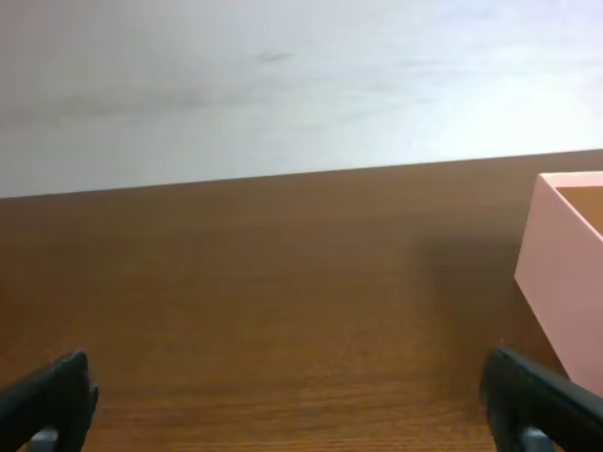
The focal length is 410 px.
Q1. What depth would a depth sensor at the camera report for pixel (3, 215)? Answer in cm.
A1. 59.4 centimetres

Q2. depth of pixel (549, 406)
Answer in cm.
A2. 7.2 centimetres

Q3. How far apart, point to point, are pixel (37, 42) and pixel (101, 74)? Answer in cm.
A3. 8.9 centimetres

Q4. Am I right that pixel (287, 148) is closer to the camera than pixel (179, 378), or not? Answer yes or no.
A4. no

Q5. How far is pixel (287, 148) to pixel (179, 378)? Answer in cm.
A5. 38.9 centimetres

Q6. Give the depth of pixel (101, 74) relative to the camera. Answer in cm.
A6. 55.8 centimetres

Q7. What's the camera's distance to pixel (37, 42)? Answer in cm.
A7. 53.8 centimetres

